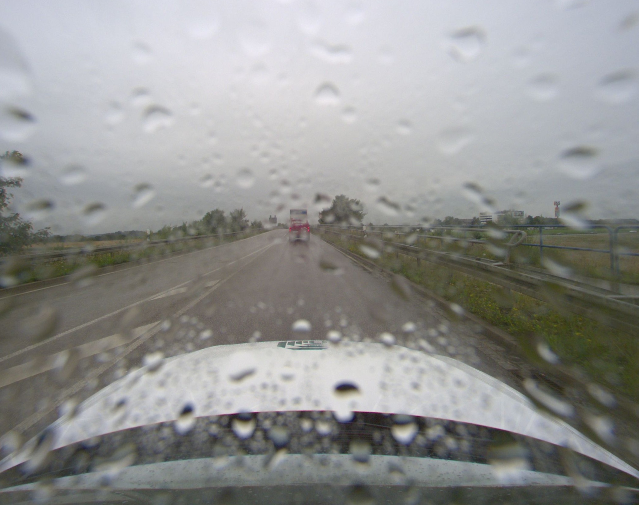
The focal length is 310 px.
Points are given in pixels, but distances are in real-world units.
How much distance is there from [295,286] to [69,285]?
6.62 meters

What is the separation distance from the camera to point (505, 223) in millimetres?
10913

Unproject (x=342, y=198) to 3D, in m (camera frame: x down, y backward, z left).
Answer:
(-11.08, -63.20, -4.43)

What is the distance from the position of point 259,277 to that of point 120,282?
4034 millimetres

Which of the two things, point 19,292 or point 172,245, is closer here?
point 19,292

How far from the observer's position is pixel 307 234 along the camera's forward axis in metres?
26.2

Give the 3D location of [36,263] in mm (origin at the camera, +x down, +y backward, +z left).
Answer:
(342, -8666, 8535)

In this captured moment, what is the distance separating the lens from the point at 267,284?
8.05 meters

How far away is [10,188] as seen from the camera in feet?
35.4

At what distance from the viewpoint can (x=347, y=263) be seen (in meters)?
11.6

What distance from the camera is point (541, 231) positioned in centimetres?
934

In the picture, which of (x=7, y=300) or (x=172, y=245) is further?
(x=172, y=245)

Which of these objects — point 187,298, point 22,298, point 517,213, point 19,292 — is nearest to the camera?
point 187,298

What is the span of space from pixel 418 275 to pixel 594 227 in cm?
415

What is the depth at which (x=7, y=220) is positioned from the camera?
428 inches

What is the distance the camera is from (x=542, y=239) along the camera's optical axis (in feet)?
30.7

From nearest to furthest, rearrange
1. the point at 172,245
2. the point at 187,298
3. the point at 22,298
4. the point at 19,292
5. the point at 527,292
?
the point at 527,292 < the point at 187,298 < the point at 22,298 < the point at 19,292 < the point at 172,245

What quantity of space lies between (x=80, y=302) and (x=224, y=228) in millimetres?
35575

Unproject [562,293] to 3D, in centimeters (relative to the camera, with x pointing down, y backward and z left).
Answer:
(47, -402, -294)

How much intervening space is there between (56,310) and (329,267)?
7.54 meters

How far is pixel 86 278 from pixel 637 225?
1437 cm

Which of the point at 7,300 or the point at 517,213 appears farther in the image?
the point at 517,213

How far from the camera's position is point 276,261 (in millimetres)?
12820
